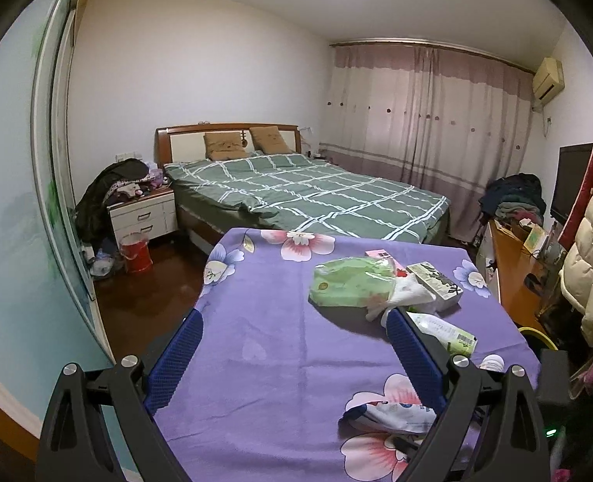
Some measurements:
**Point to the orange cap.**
This image doesn't seem to have an orange cap in it.

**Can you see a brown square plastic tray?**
No.

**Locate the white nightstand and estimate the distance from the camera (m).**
[143, 217], 1.60 metres

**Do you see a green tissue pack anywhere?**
Yes.

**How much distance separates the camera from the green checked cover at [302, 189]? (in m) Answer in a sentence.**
It's roughly 1.68 metres from the lens.

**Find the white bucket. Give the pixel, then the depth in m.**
I don't see a white bucket.

